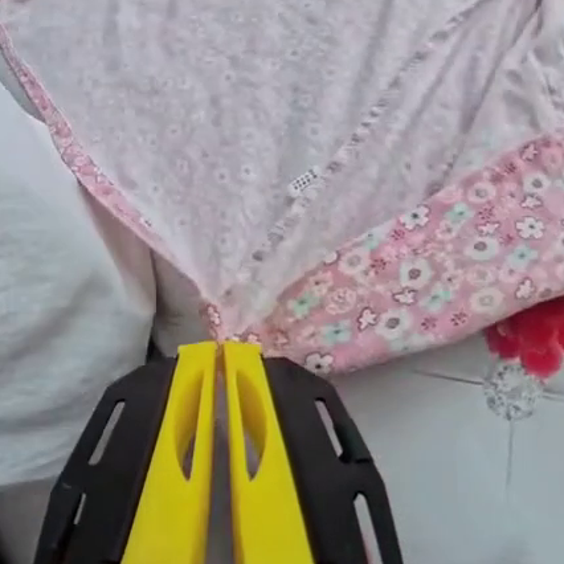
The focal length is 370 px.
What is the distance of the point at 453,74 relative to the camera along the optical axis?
0.553ft

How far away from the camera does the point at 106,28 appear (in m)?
0.263

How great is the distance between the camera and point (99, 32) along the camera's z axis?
267mm

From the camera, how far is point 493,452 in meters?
0.148
